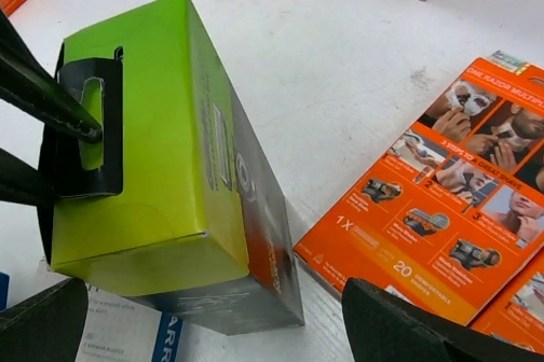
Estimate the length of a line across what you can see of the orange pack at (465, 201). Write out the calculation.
Physical size ≈ 10.1 cm
Opposite edges: (398, 138), (527, 261)
Size in pixels = √((527 - 398)² + (261 - 138)²) = 178 px
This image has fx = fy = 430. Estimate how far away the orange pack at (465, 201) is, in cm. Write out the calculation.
Distance = focal length × physical size / size in pixels = 430 × 10.1 / 178 = 24.4 cm
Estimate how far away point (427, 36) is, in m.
0.316
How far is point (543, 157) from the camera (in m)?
0.238
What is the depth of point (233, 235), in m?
0.142
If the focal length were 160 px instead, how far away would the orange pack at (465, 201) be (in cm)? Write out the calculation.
Distance = focal length × physical size / size in pixels = 160 × 10.1 / 178 = 9.1 cm
